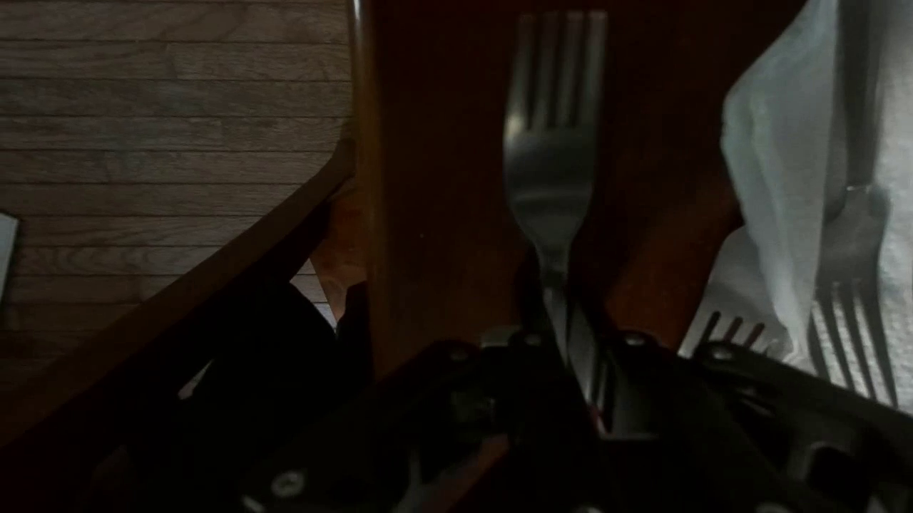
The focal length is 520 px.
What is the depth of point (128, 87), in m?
0.90
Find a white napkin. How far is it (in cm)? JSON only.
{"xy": [781, 118], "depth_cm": 13.3}
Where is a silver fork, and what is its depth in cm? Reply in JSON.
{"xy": [556, 83], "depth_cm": 14.6}
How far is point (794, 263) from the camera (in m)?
0.14
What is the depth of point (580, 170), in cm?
15.2
